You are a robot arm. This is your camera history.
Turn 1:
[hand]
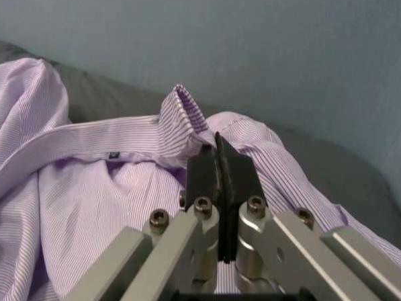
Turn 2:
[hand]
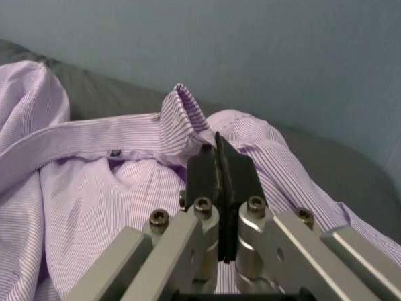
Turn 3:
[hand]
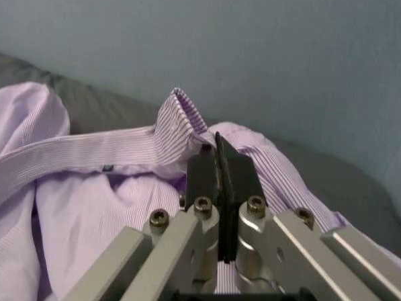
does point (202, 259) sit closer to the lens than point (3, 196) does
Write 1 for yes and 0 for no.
1

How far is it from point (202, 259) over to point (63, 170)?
The direct distance between point (202, 259) and point (63, 170) works out to 25 centimeters.

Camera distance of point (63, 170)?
The distance from the camera to point (63, 170) is 27 centimeters.

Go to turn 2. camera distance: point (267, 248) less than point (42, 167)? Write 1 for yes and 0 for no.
1

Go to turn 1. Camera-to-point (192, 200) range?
From the look of it, point (192, 200) is 10 centimeters from the camera.

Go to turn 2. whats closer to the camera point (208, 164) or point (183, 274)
The nearer to the camera, of point (208, 164) and point (183, 274), is point (183, 274).

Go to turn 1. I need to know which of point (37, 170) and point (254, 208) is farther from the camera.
Between point (37, 170) and point (254, 208), the more distant from the lens is point (37, 170).

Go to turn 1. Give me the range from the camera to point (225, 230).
Along the camera's viewing axis, point (225, 230) is 10 centimeters out.

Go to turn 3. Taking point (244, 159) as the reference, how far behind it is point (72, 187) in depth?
Along the optical axis, point (72, 187) is offset behind point (244, 159) by 13 centimeters.

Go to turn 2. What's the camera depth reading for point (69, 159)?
The depth of point (69, 159) is 27 centimeters.

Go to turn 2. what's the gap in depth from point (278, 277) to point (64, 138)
From the camera, point (64, 138) is more distant than point (278, 277) by 19 centimeters.

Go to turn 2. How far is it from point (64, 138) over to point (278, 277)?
A straight line from point (64, 138) to point (278, 277) would be 28 centimeters long.

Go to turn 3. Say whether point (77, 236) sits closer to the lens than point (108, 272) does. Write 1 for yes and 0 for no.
0

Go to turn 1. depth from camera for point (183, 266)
The distance between the lens and point (183, 266) is 7 centimeters.

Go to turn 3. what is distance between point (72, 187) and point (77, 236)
Taking depth into account, point (72, 187) and point (77, 236) are 6 centimeters apart.

